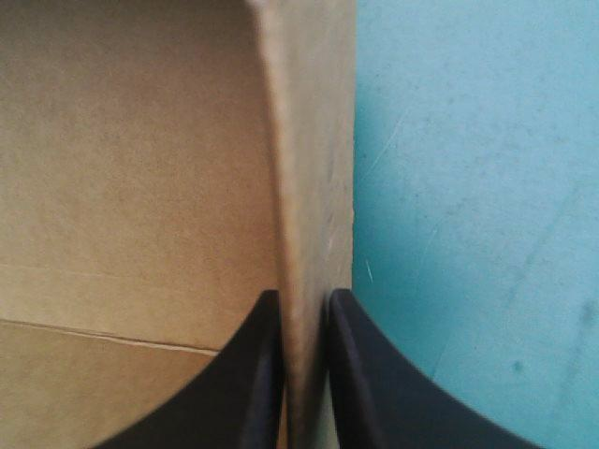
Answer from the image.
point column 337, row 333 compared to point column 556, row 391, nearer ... point column 337, row 333
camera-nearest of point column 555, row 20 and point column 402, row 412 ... point column 402, row 412
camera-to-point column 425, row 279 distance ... 0.211 m
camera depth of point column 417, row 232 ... 0.212 m
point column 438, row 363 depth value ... 0.208 m
